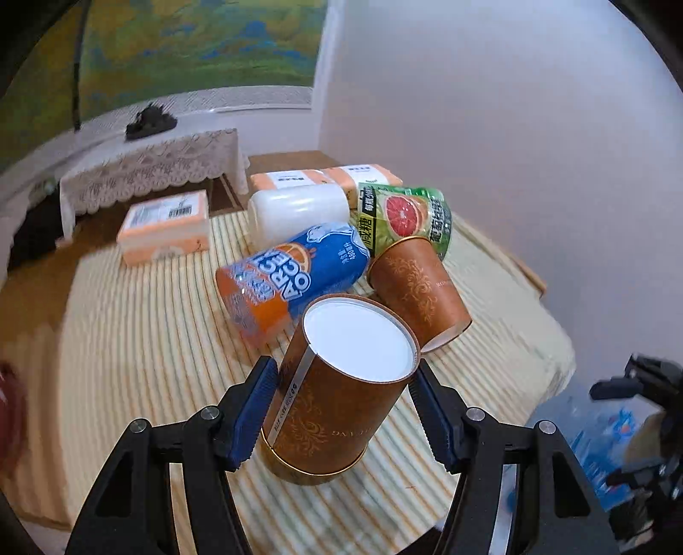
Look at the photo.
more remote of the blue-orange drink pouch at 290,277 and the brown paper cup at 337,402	blue-orange drink pouch
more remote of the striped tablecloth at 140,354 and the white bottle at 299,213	white bottle
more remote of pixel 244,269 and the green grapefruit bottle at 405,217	green grapefruit bottle at 405,217
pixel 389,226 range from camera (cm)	25.5
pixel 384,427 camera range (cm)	17.2
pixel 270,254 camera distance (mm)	190
